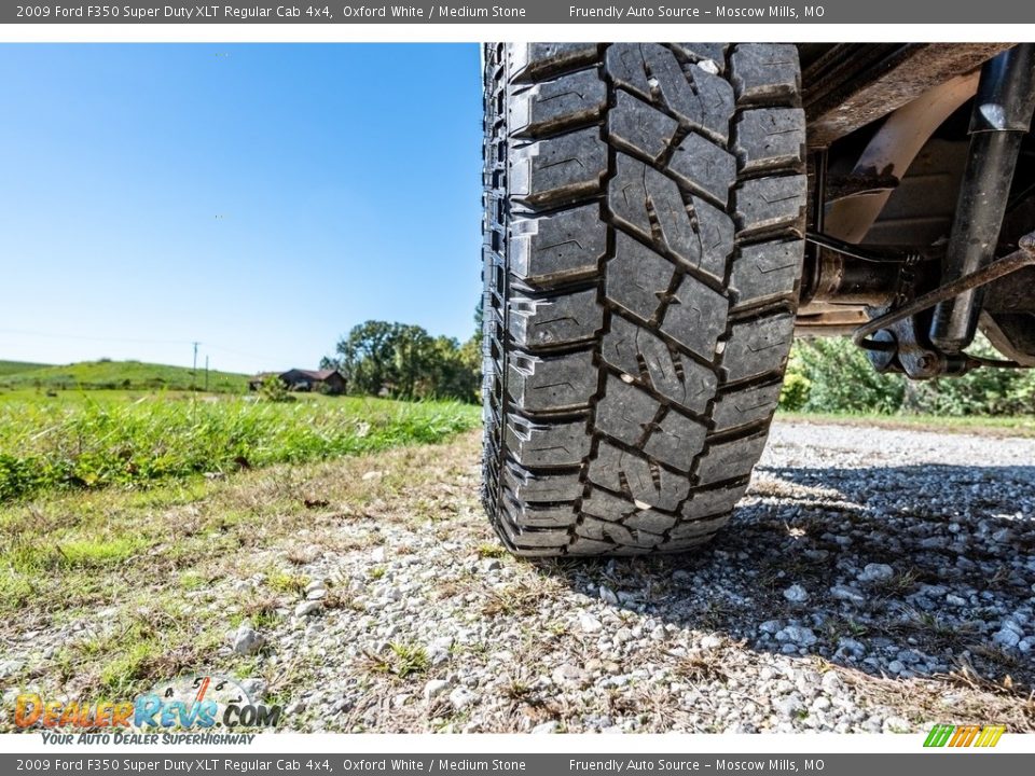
Question: How far back from the lens is the black tire at <634, 285>?
Answer: Seen from the camera, the black tire at <634, 285> lies at a depth of 55.8 centimetres.

Question: How far back from the lens is the spot at <691, 61>?
Answer: Seen from the camera, the spot at <691, 61> lies at a depth of 54.7 centimetres.

Question: How far back from the lens is the spot at <535, 406>?
Answer: Seen from the camera, the spot at <535, 406> lies at a depth of 59.7 centimetres.

Question: How far back from the lens is the spot at <505, 618>?
Answer: Seen from the camera, the spot at <505, 618> lies at a depth of 66.2 centimetres.

Question: How far back from the lens is the spot at <550, 447>?
Answer: Seen from the camera, the spot at <550, 447> lies at a depth of 61.4 centimetres.

Question: How far is the spot at <550, 447> located from the black tire at <634, 285>?
Answer: Measured point to point, the spot at <550, 447> and the black tire at <634, 285> are 16.5 centimetres apart.

